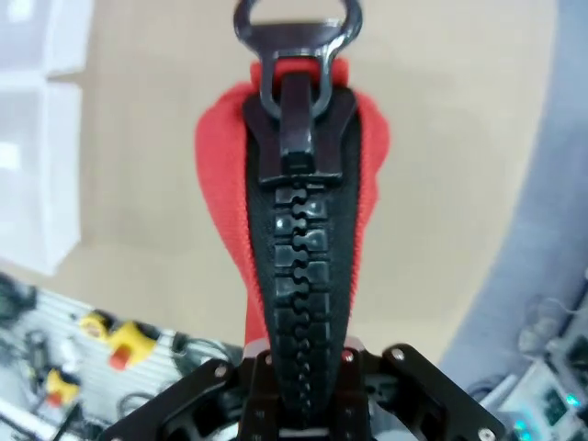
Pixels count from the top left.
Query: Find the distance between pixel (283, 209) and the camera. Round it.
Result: Approximately 3 in.
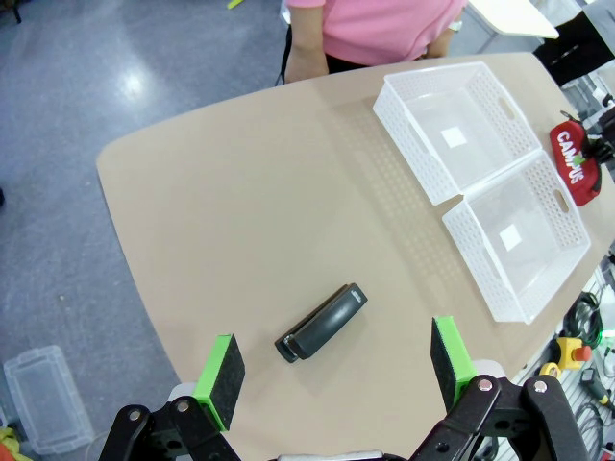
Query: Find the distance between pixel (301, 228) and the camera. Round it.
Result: Approximately 18 in.
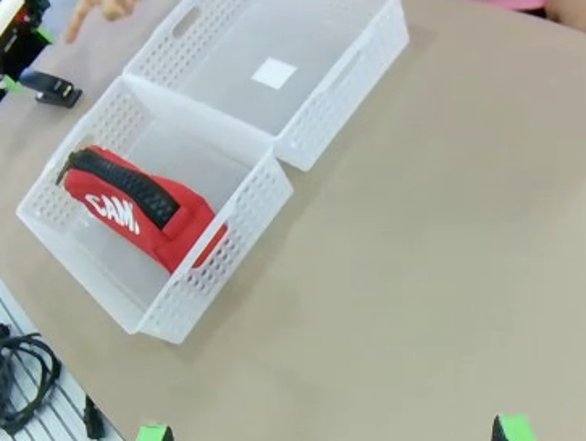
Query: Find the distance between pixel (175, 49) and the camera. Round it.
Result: Approximately 29 in.
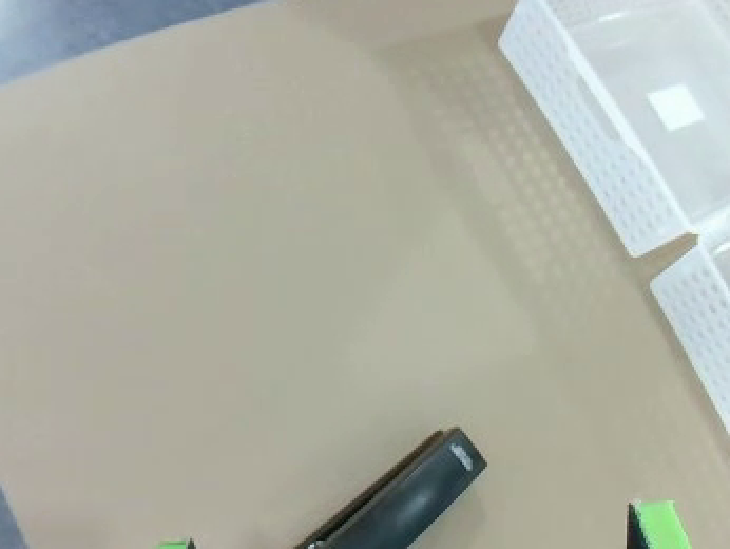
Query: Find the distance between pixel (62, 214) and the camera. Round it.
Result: Approximately 17 in.
